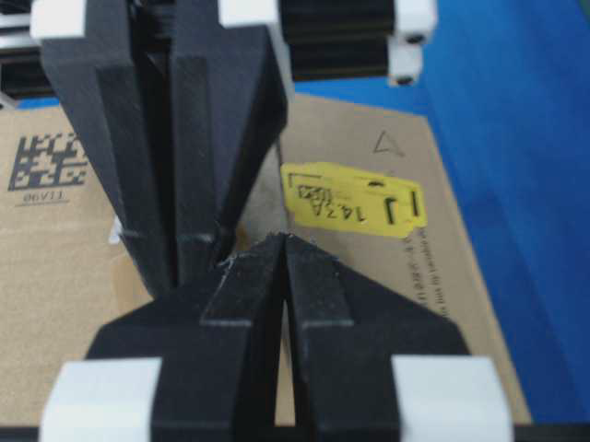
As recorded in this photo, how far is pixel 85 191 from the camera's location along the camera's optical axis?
234 mm

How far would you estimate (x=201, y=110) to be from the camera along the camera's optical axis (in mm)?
125

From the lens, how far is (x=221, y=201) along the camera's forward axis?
12.7 centimetres

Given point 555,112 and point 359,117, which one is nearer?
point 359,117

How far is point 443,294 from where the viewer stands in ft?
0.735

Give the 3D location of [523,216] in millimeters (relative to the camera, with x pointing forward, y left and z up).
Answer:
(402, -156, 8)

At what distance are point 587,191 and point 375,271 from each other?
267 millimetres

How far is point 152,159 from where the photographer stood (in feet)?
0.430

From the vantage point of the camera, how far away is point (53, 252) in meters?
0.217

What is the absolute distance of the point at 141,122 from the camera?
12.9 centimetres

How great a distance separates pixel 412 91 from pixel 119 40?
0.376 m

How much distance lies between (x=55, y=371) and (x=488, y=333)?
5.82 inches

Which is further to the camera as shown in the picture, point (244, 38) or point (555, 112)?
point (555, 112)

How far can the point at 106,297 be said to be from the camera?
206 millimetres

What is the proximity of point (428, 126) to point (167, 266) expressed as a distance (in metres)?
0.189

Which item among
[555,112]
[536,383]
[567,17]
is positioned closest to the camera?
[536,383]

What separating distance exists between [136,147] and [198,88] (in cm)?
1.9

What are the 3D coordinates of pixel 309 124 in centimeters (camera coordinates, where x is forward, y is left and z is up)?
(26.2, -0.8, 4.6)

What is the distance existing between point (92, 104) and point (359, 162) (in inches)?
5.81

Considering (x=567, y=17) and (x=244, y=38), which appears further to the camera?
(x=567, y=17)

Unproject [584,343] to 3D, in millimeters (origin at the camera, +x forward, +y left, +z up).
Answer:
(346, -170, -66)

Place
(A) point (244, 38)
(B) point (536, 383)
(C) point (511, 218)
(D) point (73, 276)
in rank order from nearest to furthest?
1. (A) point (244, 38)
2. (D) point (73, 276)
3. (B) point (536, 383)
4. (C) point (511, 218)

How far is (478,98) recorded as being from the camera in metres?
0.475
